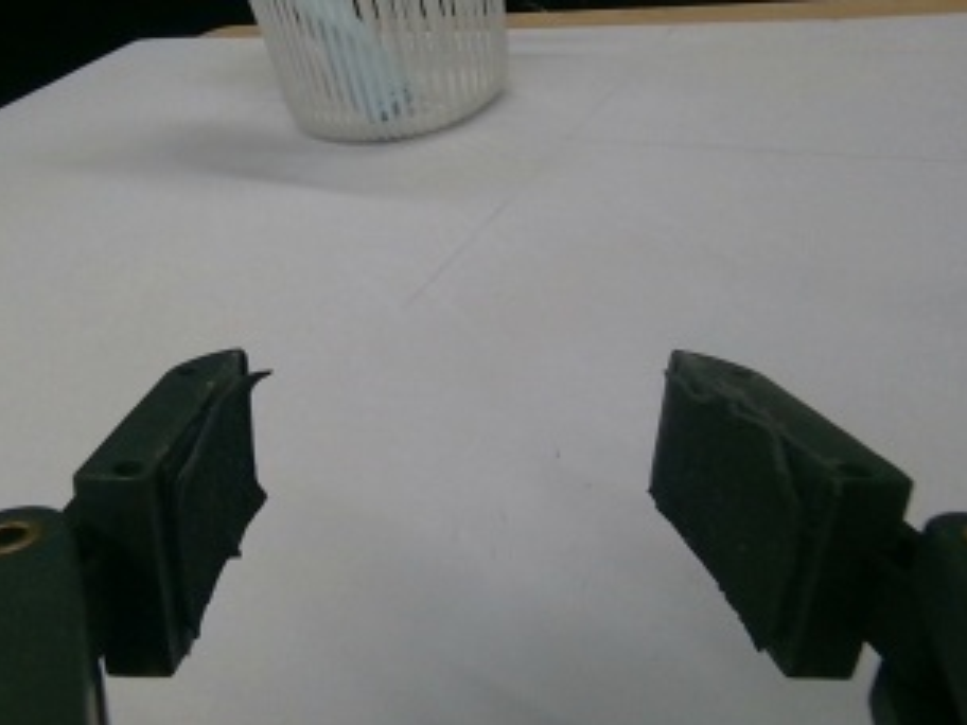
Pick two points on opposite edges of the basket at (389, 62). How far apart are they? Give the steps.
Physical span: about 12.1 cm
Opposite edges: (275, 71), (507, 71)
Span in the image = 507 - 275 = 232 px
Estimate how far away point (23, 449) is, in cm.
22.4
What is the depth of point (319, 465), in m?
0.192
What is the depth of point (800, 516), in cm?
7.2
